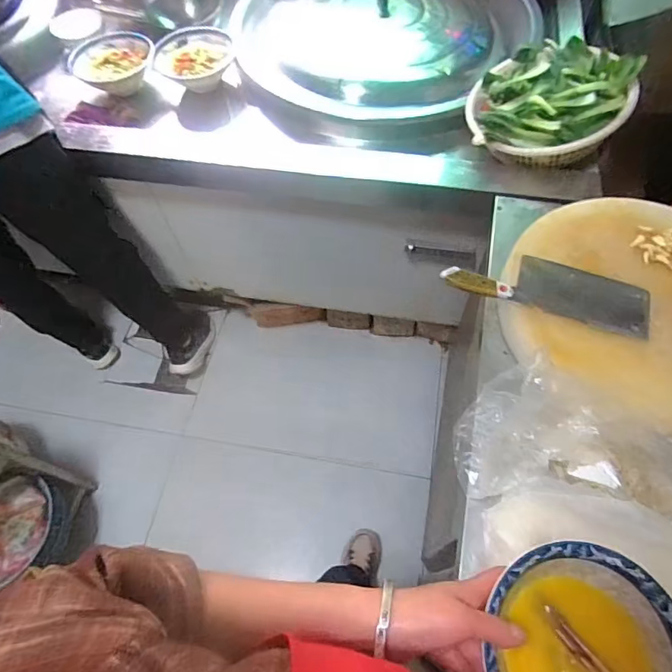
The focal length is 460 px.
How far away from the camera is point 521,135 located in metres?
0.898

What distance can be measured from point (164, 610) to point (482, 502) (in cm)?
43.6

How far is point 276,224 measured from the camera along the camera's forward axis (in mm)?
1558

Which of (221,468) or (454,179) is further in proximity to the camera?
(221,468)

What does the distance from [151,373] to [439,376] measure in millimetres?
1043

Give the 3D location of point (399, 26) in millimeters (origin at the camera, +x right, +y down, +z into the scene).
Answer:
(158, -767, 1150)

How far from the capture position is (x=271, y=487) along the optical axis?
4.619 ft

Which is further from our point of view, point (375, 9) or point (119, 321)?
point (119, 321)

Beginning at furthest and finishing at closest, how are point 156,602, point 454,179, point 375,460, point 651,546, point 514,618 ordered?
1. point 375,460
2. point 454,179
3. point 651,546
4. point 514,618
5. point 156,602

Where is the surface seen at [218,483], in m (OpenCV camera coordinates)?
(-0.369, 0.464, 1.447)

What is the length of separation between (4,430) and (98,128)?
2.911 ft

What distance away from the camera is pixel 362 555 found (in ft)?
4.068

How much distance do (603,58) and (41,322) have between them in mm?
1648

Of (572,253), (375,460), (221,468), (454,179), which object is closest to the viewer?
(572,253)

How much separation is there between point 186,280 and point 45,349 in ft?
2.179

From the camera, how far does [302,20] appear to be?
118.1 centimetres

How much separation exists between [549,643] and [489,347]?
453mm

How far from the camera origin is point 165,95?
1.189 metres

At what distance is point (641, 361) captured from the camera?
652mm

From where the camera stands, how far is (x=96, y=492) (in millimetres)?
1442

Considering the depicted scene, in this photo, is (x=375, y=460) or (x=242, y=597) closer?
(x=242, y=597)

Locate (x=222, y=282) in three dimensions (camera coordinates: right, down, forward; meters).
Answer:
(-0.382, -0.180, 1.558)

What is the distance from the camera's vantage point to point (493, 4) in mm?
1121
